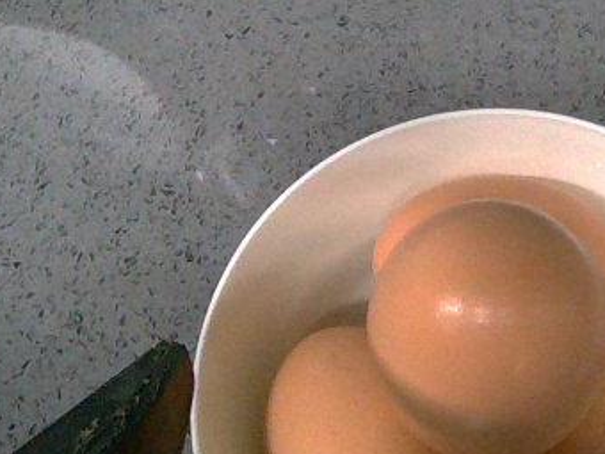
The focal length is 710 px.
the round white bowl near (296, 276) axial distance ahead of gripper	5.6 centimetres.
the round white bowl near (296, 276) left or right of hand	Left.
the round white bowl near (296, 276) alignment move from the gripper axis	Left: 3.3 centimetres, down: 2.5 centimetres.
